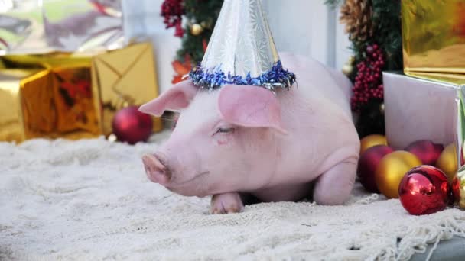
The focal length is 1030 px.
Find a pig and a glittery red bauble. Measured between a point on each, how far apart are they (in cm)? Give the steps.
Pig: at (260, 140), depth ≈ 144.8 cm
Glittery red bauble: at (424, 190), depth ≈ 139.6 cm
Difference across the image ≈ 23.1 cm
Depth difference = 144.8 − 139.6 = 5.2 cm
Total distance = √(difference across the image² + depth difference²) = √(23.1² + 5.2²) = 23.7 cm
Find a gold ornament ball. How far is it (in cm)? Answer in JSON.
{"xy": [394, 172], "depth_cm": 153.2}
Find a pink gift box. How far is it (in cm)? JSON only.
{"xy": [421, 111], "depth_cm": 162.5}
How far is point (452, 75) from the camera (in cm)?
159.8
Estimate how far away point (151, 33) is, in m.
2.380
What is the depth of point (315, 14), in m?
1.945
